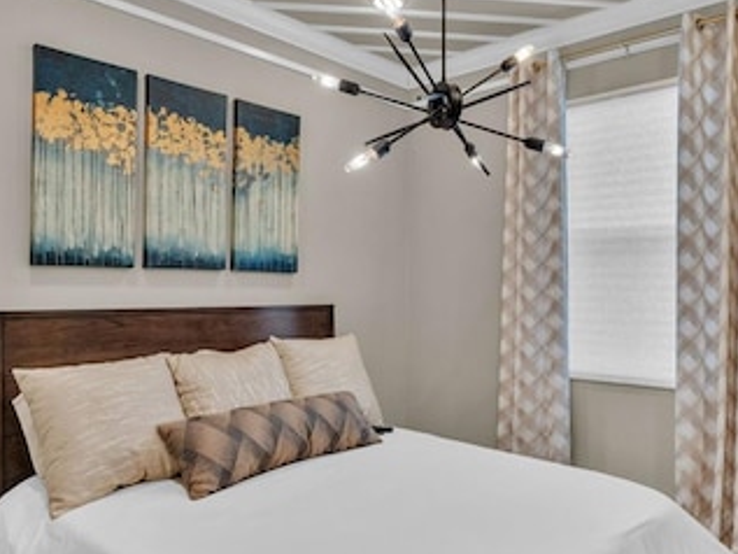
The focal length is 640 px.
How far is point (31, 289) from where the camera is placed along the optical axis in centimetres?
274

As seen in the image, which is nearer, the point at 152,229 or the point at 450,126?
the point at 450,126

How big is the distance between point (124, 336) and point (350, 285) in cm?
131

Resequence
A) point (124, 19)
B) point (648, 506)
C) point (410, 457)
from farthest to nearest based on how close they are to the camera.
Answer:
1. point (124, 19)
2. point (410, 457)
3. point (648, 506)

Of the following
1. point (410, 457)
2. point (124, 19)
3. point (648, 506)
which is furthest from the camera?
point (124, 19)

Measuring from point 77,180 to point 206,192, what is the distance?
21.6 inches

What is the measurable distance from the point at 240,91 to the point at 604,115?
185 centimetres

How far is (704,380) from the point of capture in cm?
263

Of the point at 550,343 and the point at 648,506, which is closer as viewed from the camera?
the point at 648,506

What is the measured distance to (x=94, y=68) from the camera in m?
2.87

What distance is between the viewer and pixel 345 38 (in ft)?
12.0

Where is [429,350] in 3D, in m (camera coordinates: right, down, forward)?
(0.40, 0.46, 3.97)

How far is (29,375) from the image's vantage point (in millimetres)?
2469

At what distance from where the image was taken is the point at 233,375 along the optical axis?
281 cm

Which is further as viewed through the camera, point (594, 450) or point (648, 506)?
point (594, 450)

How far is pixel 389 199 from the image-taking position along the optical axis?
404 centimetres

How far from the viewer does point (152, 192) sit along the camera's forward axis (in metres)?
3.02

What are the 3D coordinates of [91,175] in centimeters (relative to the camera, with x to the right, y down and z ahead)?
(-110, -41, 286)

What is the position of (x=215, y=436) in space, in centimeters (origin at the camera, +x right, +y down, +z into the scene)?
(-52, 56, 236)

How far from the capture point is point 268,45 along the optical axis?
3459 mm

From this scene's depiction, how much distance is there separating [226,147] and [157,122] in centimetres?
35

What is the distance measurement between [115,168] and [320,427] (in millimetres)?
1396

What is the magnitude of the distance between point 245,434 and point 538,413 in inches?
62.4
